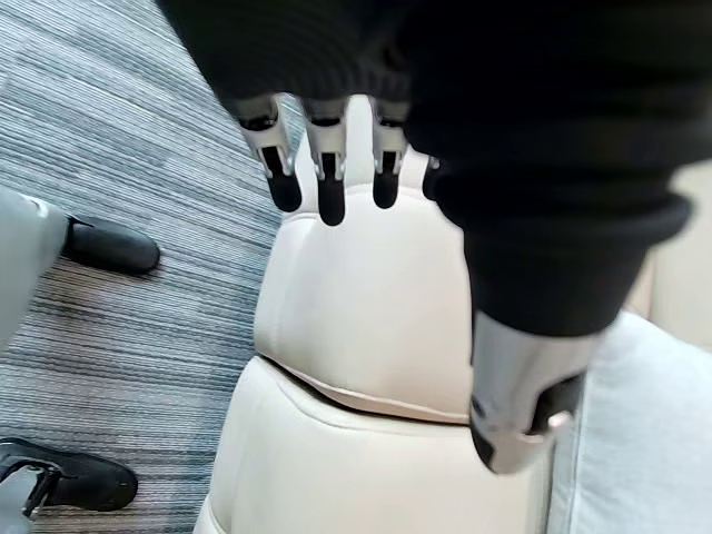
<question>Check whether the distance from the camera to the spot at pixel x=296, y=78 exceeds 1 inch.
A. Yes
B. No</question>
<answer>A. Yes</answer>
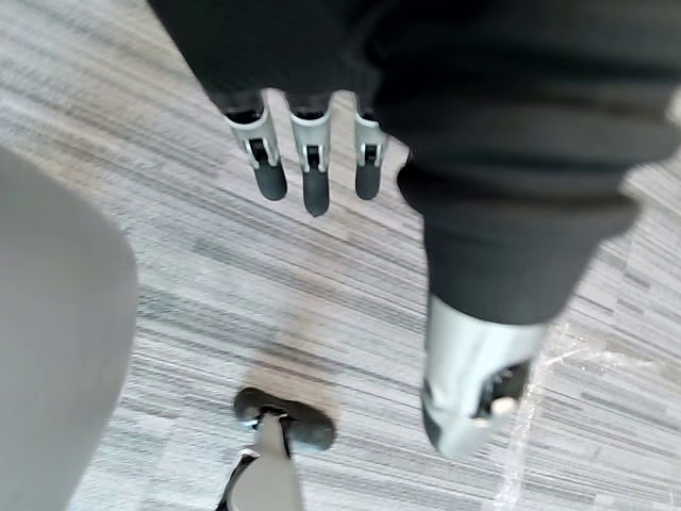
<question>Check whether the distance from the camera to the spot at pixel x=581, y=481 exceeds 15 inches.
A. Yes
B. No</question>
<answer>A. Yes</answer>
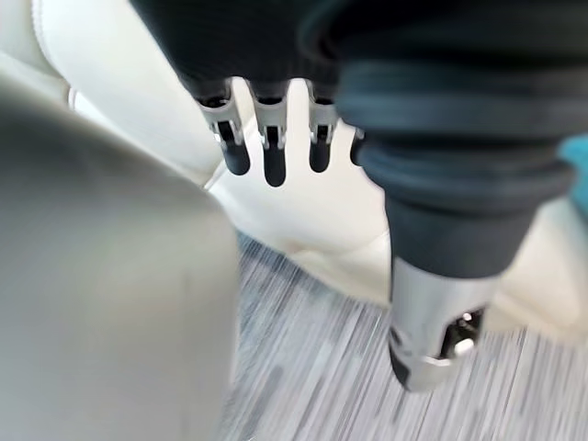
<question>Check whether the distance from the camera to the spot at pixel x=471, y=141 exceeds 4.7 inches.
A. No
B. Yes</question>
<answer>A. No</answer>
